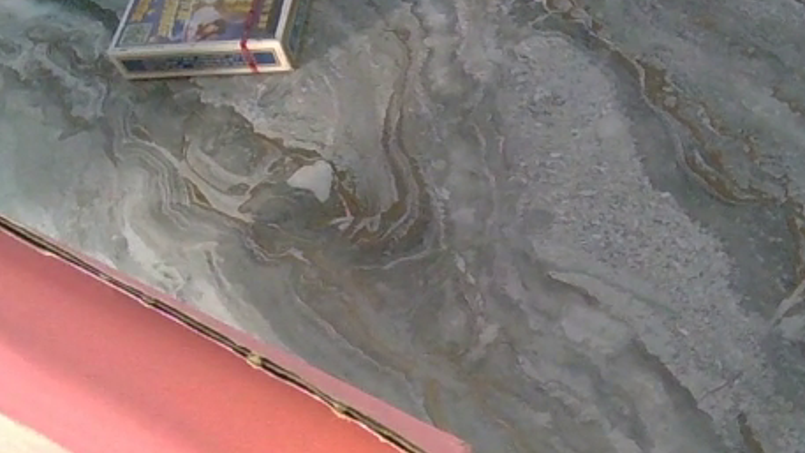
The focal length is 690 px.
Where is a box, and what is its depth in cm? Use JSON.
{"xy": [201, 20], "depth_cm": 33.0}
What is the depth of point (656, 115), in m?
0.288
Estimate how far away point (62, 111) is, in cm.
33.9
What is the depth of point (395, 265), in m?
0.269
